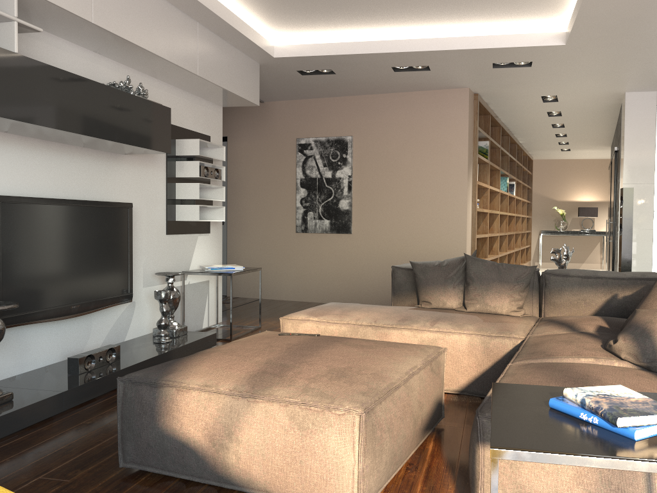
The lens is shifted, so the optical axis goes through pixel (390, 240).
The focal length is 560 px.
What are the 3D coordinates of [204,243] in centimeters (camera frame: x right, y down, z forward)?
(-171, 3, 519)

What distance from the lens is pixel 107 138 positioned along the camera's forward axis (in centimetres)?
332

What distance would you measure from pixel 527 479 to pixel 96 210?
3.09 m

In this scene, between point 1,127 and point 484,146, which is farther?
point 484,146

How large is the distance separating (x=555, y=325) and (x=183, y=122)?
11.4 feet

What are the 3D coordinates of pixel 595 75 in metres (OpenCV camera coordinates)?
(2.06, -1.66, 5.67)

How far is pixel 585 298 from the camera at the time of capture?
3.60 m

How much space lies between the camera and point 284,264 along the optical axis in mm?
7104

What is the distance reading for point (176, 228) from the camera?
185 inches

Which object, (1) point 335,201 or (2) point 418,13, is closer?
(2) point 418,13

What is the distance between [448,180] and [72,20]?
13.3 feet

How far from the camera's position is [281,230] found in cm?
711

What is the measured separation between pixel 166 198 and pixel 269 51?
1.63 meters

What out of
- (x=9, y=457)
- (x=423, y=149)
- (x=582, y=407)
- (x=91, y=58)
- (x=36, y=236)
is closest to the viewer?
(x=582, y=407)

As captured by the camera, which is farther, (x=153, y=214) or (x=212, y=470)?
(x=153, y=214)

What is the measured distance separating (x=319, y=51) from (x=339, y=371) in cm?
371

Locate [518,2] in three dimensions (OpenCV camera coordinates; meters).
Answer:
(0.98, -1.82, 4.31)

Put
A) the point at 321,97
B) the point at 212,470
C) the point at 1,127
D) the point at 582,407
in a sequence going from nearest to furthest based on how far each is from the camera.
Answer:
the point at 582,407
the point at 212,470
the point at 1,127
the point at 321,97

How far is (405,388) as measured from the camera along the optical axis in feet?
7.31

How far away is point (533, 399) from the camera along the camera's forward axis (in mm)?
1390

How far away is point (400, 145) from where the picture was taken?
654 cm

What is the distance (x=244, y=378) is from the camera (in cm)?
211

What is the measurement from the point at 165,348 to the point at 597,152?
32.9 feet
